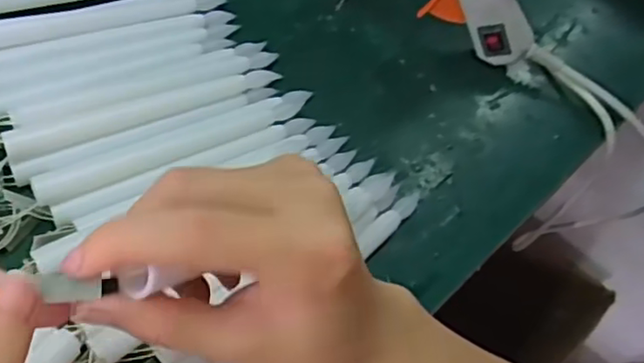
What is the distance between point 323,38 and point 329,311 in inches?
11.61

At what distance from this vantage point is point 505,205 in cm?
40.7

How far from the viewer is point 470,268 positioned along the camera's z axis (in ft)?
1.246

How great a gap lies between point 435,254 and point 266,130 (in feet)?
0.403

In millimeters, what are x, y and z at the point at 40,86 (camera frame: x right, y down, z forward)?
(-175, -59, 376)

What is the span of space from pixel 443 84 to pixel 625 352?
74.3cm

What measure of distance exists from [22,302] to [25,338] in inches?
0.42

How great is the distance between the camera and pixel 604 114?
1.466 feet

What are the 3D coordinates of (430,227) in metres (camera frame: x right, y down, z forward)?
(0.060, 0.028, 0.389)

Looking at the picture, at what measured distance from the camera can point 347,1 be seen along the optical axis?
47.2cm

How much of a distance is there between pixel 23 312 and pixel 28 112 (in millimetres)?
228

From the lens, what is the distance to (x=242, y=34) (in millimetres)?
438

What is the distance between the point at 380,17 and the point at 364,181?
137 millimetres

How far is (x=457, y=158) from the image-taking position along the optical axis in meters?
0.421

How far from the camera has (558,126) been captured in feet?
1.471

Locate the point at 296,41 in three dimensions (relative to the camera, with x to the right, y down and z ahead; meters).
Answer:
(-0.020, -0.095, 0.446)

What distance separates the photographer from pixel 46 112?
365 millimetres

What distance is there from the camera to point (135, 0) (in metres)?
0.432
